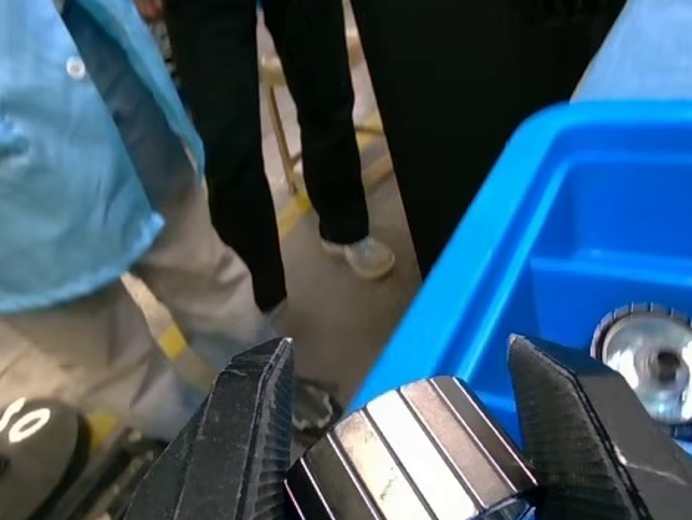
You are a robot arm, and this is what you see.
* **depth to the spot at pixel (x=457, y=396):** 88 millimetres
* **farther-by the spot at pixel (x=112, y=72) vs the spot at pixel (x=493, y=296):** 467 millimetres
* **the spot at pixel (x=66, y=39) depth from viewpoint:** 555 millimetres
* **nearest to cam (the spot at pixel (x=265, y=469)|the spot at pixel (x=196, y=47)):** the spot at pixel (x=265, y=469)
